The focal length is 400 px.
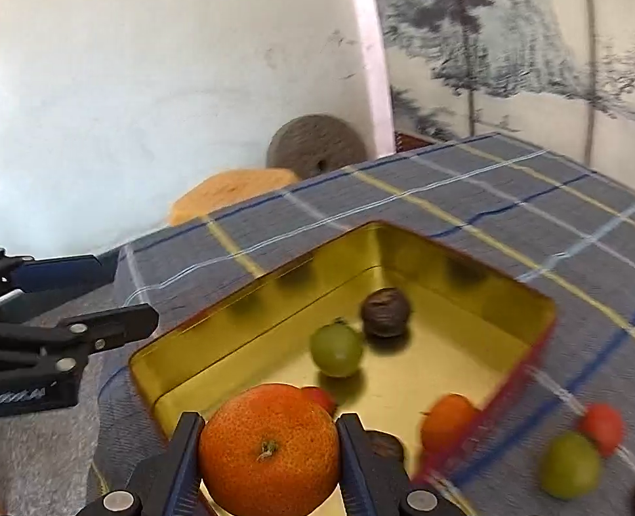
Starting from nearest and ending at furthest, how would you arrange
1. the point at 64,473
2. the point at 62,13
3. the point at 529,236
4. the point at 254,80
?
the point at 529,236 < the point at 64,473 < the point at 62,13 < the point at 254,80

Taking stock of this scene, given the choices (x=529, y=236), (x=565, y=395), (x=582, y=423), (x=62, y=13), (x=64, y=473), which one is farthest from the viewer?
(x=62, y=13)

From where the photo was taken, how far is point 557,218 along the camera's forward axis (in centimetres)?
42.0

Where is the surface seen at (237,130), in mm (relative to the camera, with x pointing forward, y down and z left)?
(1646, -551, 325)

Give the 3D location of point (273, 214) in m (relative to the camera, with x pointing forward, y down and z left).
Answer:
(0.492, -0.054, 0.053)

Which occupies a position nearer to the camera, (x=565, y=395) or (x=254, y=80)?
(x=565, y=395)

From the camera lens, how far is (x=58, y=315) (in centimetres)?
145.7

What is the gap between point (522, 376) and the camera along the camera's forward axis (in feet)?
0.694

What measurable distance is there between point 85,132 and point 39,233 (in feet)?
1.588

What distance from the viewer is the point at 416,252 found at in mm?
324

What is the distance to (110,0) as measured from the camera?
1168 millimetres

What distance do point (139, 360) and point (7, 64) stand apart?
62.56 inches

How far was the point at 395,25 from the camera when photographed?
4.911 feet

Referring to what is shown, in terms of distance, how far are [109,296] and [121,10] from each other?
1182mm

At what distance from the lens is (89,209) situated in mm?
1499

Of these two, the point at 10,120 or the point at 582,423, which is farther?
the point at 10,120

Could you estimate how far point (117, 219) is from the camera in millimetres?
1576

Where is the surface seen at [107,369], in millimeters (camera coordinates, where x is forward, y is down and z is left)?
(302, 92, 179)

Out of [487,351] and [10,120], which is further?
[10,120]

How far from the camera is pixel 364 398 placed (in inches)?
9.80

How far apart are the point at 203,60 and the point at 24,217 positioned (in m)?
0.987

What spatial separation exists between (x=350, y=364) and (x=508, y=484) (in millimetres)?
125

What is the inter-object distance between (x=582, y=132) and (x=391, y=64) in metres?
0.926
